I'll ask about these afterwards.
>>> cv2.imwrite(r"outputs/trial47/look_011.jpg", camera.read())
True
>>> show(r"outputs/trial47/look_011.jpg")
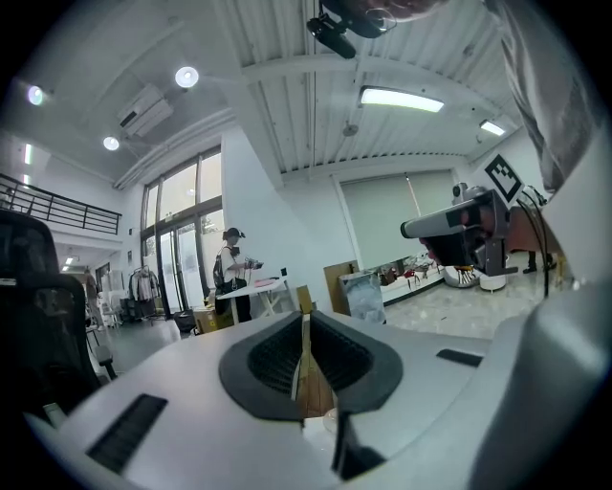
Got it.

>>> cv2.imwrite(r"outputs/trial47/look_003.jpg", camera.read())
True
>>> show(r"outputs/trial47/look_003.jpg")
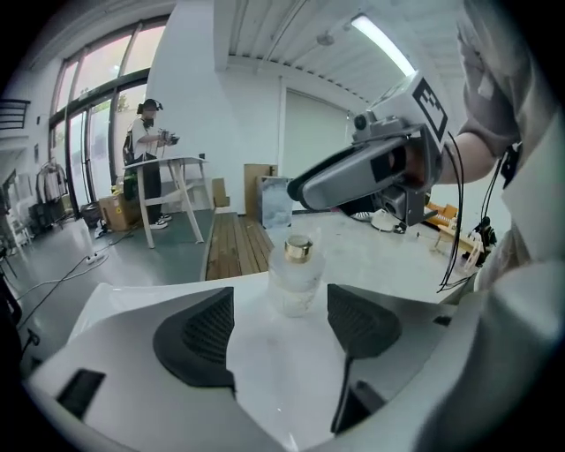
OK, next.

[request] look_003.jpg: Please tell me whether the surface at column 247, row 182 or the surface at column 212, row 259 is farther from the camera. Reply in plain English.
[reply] I think the surface at column 247, row 182.
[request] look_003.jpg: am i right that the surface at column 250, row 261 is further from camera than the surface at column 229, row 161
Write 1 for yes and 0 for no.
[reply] 0
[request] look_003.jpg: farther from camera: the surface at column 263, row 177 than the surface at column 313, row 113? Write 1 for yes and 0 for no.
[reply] 0
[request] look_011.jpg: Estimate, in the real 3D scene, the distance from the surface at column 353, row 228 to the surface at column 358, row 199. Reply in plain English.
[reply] roughly 0.64 meters
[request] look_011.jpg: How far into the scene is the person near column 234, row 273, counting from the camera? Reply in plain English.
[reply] The camera is 1.72 meters from the person near column 234, row 273.
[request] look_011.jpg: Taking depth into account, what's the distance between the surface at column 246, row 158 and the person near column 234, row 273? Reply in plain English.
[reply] It's about 2.48 meters.
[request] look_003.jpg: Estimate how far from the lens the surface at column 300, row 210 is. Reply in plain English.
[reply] Somewhere near 2.87 meters.
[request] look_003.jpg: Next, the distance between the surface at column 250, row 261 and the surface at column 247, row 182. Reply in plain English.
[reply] My estimate is 1.57 meters.
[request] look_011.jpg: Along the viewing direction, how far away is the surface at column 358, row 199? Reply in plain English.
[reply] It's roughly 2.70 meters from the lens.
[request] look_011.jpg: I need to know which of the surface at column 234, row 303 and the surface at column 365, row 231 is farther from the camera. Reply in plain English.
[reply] The surface at column 365, row 231 is farther.
